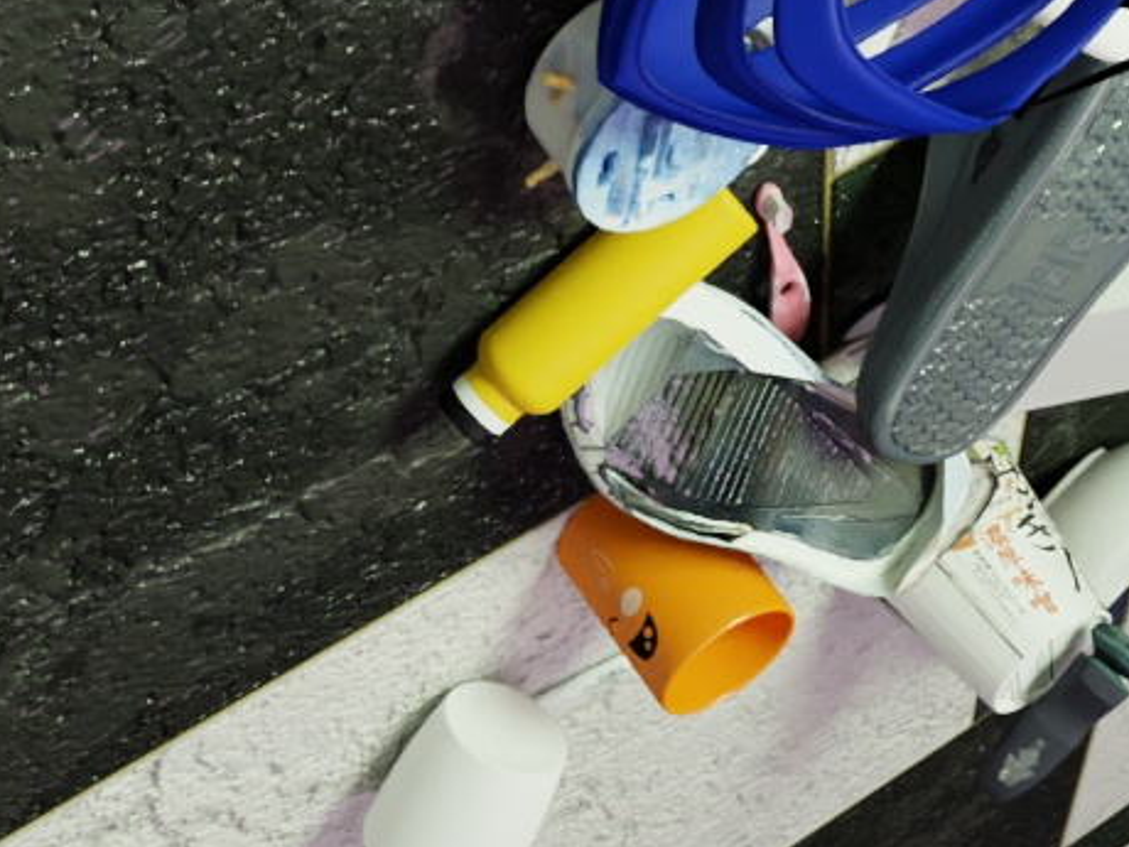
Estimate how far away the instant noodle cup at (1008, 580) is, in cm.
131.3
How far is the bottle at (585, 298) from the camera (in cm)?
91.4
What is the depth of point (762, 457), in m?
1.007
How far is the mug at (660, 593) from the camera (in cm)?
110.4
